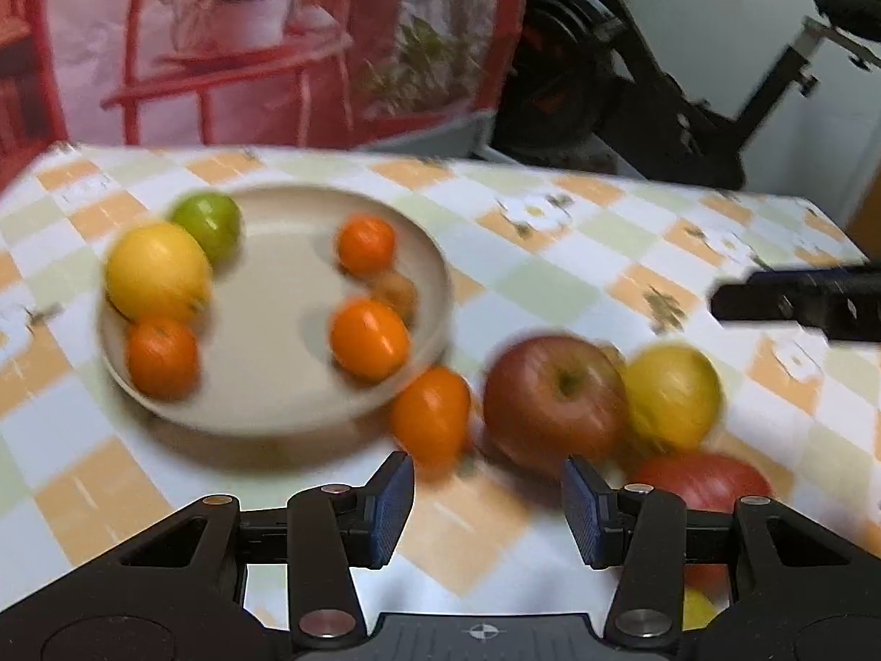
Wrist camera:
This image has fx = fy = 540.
If the green fruit near (210, 217) were moved halfway toward the small orange near (370, 340), would it then be right of the small orange near (370, 340) in the camera's view?

no

Pushed sideways the long way to the frame's border, which border does the green fruit near (210, 217) hit, left or right?

right

Leave the rightmost of the two items and take the other. Which one gets taken, the apple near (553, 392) or the small orange near (370, 340)?

the small orange

Sweeping a ruler's edge bottom-to-top across the picture, which object does it meet first, the green fruit near (210, 217) or the small orange near (370, 340)?

the small orange

